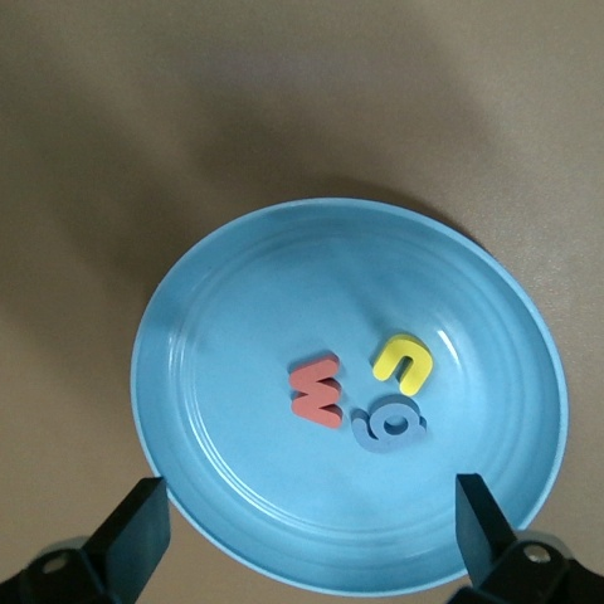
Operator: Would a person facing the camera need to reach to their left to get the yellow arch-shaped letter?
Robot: Yes
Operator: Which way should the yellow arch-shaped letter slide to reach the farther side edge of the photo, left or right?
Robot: Left
